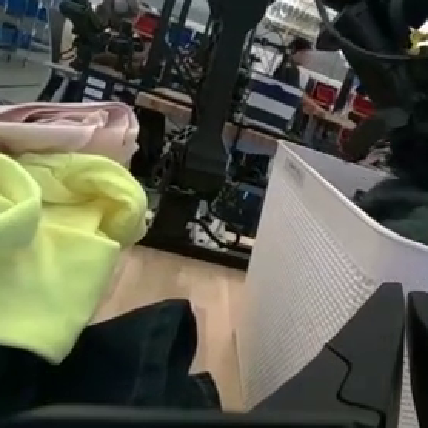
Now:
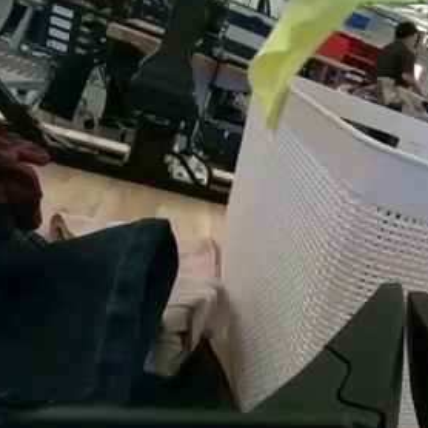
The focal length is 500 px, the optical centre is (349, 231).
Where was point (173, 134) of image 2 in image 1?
[196, 201]
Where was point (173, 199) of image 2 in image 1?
[193, 265]
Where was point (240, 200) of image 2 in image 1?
[259, 268]
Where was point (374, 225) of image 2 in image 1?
hidden
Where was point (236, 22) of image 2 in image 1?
[257, 89]
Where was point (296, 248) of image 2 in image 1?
[312, 327]
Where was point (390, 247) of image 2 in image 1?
hidden
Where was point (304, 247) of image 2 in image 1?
[320, 326]
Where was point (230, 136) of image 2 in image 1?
[249, 197]
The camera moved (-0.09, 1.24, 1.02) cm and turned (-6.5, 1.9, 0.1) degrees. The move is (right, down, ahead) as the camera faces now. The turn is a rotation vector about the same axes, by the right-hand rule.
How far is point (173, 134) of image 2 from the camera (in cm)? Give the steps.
Match in image 1: (196, 201)
Lens distortion: small
Corrected for the turn = (196, 201) rotated by (6.5, -1.9, -0.1) degrees = (175, 143)
Parallax in y = 143 - 134 = 9 px, too small to triangulate
Estimated depth ≈ 69.9 cm
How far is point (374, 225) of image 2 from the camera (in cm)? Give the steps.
Match in image 1: hidden, so can't triangulate
Estimated depth ≈ 21.5 cm
